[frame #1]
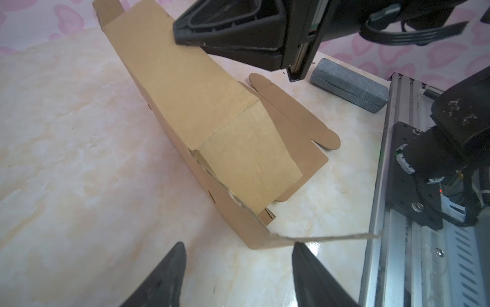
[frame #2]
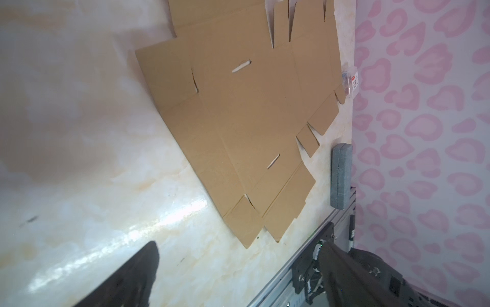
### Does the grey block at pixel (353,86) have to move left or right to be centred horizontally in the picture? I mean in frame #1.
Left.

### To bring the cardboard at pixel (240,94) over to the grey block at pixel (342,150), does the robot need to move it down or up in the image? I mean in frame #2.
Down.

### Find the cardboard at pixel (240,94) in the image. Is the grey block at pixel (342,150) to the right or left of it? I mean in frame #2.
Right.

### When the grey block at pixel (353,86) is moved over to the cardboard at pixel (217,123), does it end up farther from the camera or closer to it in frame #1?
Closer.

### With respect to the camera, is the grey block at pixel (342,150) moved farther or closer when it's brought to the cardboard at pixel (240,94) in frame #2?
Closer.

